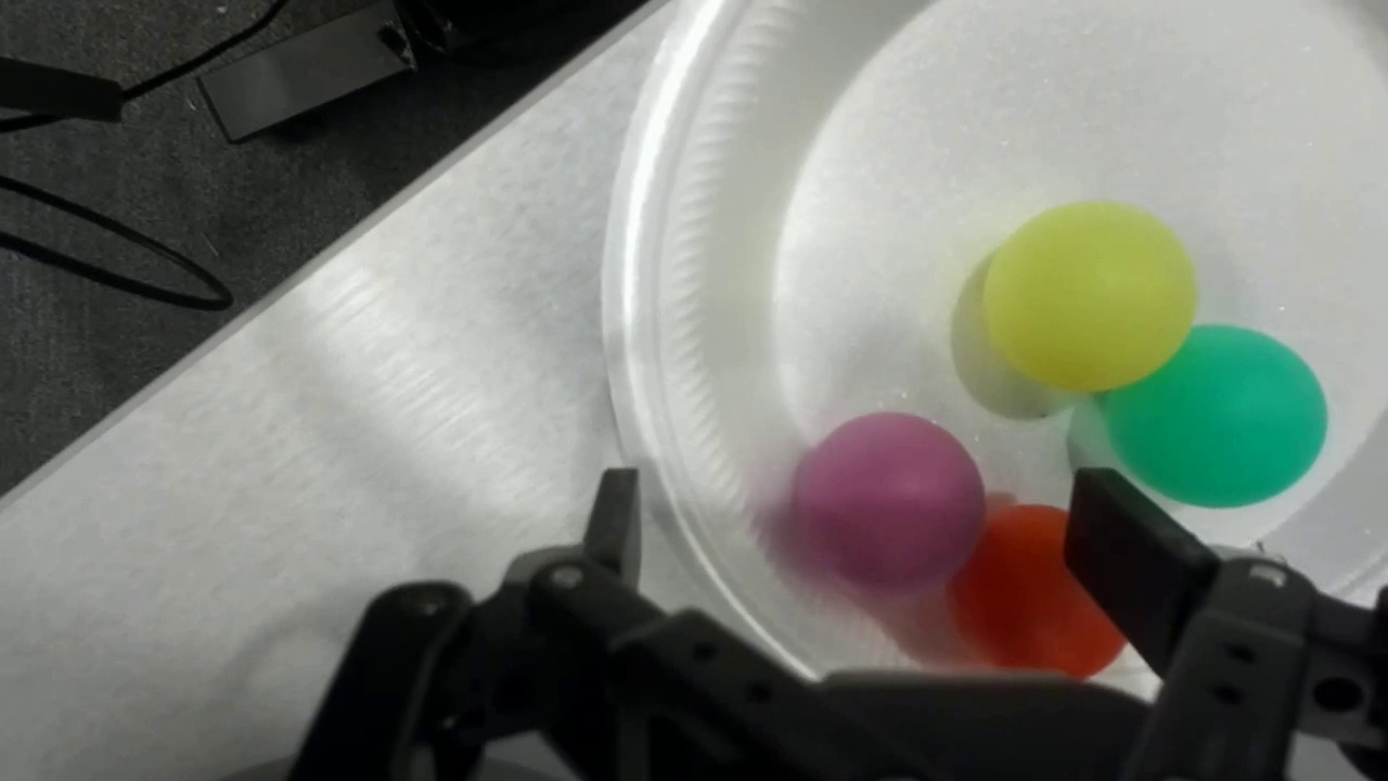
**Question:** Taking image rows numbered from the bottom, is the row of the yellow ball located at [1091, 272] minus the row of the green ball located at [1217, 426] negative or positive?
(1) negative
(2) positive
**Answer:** (2) positive

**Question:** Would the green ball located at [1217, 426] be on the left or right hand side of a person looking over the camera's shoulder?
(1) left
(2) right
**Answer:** (2) right

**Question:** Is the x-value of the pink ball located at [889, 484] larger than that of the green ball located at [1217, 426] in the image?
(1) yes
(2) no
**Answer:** (2) no

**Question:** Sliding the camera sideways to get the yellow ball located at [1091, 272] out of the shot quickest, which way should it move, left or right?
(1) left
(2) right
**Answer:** (1) left

